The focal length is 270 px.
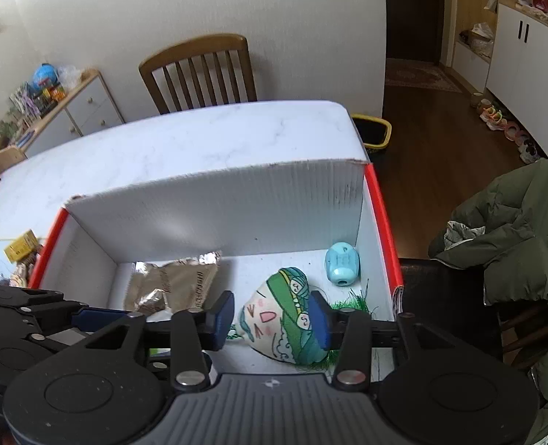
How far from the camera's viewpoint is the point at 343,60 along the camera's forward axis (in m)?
0.962

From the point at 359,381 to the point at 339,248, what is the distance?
0.601 ft

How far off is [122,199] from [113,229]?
0.154 ft

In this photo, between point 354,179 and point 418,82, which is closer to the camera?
point 354,179

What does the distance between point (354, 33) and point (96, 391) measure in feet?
3.879

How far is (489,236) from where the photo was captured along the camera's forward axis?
0.405 metres

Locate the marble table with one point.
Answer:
[186,141]

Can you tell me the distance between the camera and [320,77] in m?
1.037

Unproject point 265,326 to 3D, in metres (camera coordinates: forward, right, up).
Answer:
(0.185, -0.006, -0.074)

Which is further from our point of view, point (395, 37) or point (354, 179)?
point (395, 37)

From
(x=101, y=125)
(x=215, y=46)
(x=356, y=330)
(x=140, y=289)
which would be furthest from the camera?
(x=101, y=125)

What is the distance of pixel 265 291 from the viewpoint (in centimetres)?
20.1

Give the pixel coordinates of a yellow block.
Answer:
(19,246)

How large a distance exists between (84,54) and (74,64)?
88 mm

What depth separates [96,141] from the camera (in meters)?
0.503

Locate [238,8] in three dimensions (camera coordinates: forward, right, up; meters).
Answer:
(0.798, -0.130, 0.811)

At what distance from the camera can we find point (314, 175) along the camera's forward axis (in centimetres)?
18.8

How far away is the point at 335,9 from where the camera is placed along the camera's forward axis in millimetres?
784

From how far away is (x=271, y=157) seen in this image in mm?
355
